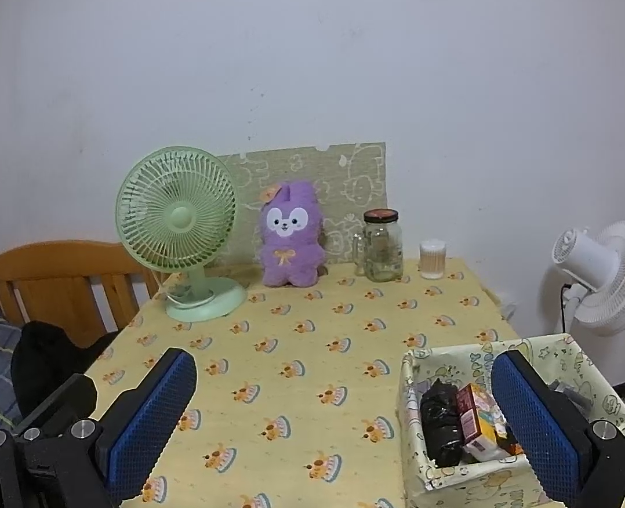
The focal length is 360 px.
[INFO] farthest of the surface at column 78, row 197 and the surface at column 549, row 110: the surface at column 78, row 197
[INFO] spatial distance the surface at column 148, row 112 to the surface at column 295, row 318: 24 inches
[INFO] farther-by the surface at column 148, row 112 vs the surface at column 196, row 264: 5 inches
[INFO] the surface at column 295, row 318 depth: 25 inches
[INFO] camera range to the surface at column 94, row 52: 28 inches
